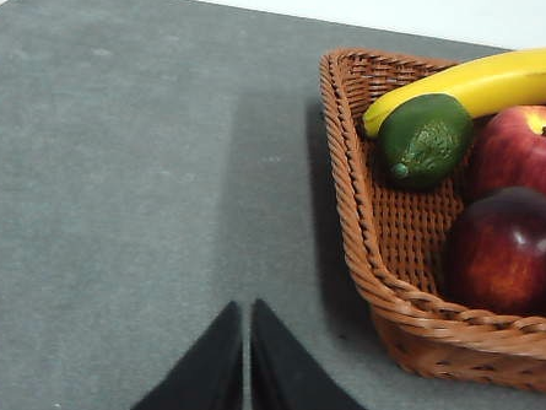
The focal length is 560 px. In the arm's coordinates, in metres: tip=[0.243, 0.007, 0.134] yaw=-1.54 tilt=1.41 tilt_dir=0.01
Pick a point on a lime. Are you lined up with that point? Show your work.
Lime: at (425, 138)
Where the gripper would land if it went straight down: below the image
Gap right in the image ≈ 0.117 m
Gap up in the image ≈ 0.223 m
Image right, in the arm's axes = (cos(yaw), sin(yaw)) = (cos(-1.54), sin(-1.54)) = (0.031, -1.000)
Image up, in the arm's axes = (-sin(yaw), cos(yaw)) = (1.000, 0.031)
Move = gap right * image right + gap up * image up = 0.117 * (0.031, -1.000) + 0.223 * (1.000, 0.031) = (0.227, -0.110) m
Target = tip + move = (0.243, 0.007) + (0.227, -0.110) = (0.470, -0.103) m
Distance to move = sqrt(0.227^2 + (-0.110)^2) = 0.252 m
Lined up (within 0.02 m)? 0.252 >= 0.02, so no
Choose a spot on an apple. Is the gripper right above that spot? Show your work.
Apple: at (536, 152)
Where the gripper would land if it went straight down: below the image
Gap right in the image ≈ 0.169 m
Gap up in the image ≈ 0.191 m
Image right, in the arm's axes = (cos(yaw), sin(yaw)) = (cos(-1.54), sin(-1.54)) = (0.031, -1.000)
Image up, in the arm's axes = (-sin(yaw), cos(yaw)) = (1.000, 0.031)
Move = gap right * image right + gap up * image up = 0.169 * (0.031, -1.000) + 0.191 * (1.000, 0.031) = (0.196, -0.163) m
Target = tip + move = (0.243, 0.007) + (0.196, -0.163) = (0.439, -0.156) m
Distance to move = sqrt(0.196^2 + (-0.163)^2) = 0.255 m
Lined up (within 0.02 m)? 0.255 >= 0.02, so no
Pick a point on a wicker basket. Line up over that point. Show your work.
Wicker basket: at (355, 220)
Where the gripper would land if it went straight down: below the image
Gap right in the image ≈ 0.055 m
Gap up in the image ≈ 0.118 m
Image right, in the arm's axes = (cos(yaw), sin(yaw)) = (cos(-1.54), sin(-1.54)) = (0.031, -1.000)
Image up, in the arm's axes = (-sin(yaw), cos(yaw)) = (1.000, 0.031)
Move = gap right * image right + gap up * image up = 0.055 * (0.031, -1.000) + 0.118 * (1.000, 0.031) = (0.120, -0.051) m
Target = tip + move = (0.243, 0.007) + (0.120, -0.051) = (0.363, -0.044) m
Distance to move = sqrt(0.120^2 + (-0.051)^2) = 0.130 m
Lined up before the move (within 0.02 m)? 0.130 >= 0.02, so no
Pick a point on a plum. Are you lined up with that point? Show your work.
Plum: at (512, 252)
Where the gripper would land if it went straight down: below the image
Gap right in the image ≈ 0.129 m
Gap up in the image ≈ 0.114 m
Image right, in the arm's axes = (cos(yaw), sin(yaw)) = (cos(-1.54), sin(-1.54)) = (0.031, -1.000)
Image up, in the arm's axes = (-sin(yaw), cos(yaw)) = (1.000, 0.031)
Move = gap right * image right + gap up * image up = 0.129 * (0.031, -1.000) + 0.114 * (1.000, 0.031) = (0.118, -0.125) m
Target = tip + move = (0.243, 0.007) + (0.118, -0.125) = (0.361, -0.118) m
Distance to move = sqrt(0.118^2 + (-0.125)^2) = 0.172 m
Lined up (within 0.02 m)? 0.172 >= 0.02, so no
